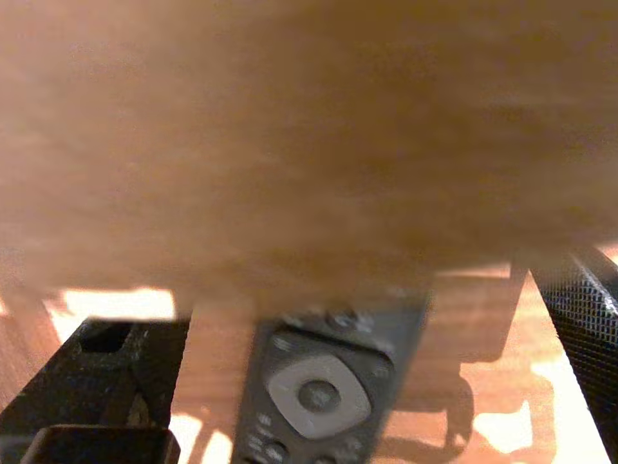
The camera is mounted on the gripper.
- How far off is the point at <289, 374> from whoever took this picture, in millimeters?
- Close to 121 millimeters.
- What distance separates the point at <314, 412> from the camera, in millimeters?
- The camera is 121 millimeters from the point at <314, 412>.
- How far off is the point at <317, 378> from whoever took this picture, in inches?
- That's 5 inches.
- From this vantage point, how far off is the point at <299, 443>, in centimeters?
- About 13 centimeters.
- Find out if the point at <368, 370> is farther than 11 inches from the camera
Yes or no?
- No
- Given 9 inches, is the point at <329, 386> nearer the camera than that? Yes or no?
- Yes
